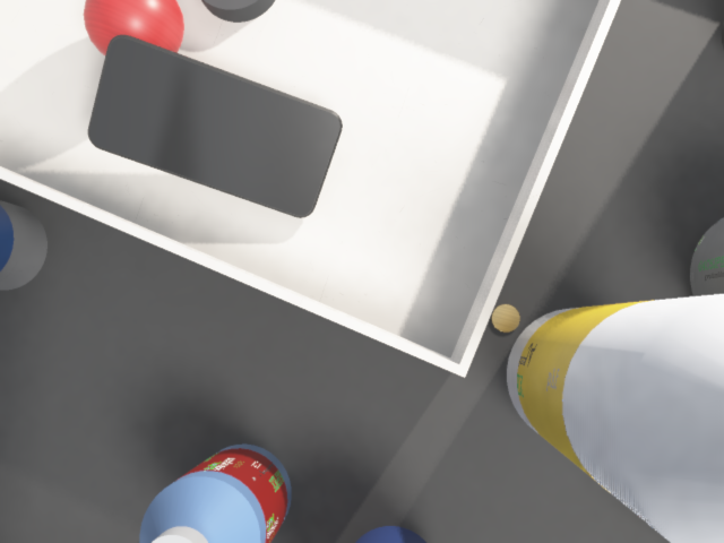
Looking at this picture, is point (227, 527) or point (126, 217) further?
point (126, 217)

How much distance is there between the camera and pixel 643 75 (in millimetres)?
445

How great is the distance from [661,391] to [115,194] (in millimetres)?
379

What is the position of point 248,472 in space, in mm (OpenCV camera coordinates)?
(-65, 114, 381)

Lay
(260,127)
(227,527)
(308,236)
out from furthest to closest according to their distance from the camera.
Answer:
(308,236)
(260,127)
(227,527)

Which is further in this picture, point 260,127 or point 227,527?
point 260,127

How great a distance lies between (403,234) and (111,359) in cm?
21.5

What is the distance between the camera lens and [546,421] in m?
0.321

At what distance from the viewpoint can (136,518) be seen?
444mm

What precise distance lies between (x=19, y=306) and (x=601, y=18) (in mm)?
417

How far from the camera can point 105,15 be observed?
406 mm

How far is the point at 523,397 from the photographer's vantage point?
0.379 metres

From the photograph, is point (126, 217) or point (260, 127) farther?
point (126, 217)

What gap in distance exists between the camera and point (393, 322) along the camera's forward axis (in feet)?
1.443

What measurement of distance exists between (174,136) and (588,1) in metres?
0.288

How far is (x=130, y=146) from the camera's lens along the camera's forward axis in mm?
422

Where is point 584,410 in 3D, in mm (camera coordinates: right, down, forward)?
(82, 51, 248)

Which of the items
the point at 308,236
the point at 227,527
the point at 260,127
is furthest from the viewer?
the point at 308,236

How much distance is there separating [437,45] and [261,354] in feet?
0.786

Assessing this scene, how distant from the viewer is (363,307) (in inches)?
17.40

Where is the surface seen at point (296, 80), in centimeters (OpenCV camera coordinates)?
(-4.5, -13.0, 45.7)

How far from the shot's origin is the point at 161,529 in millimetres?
326

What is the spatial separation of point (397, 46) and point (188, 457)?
1.017 feet
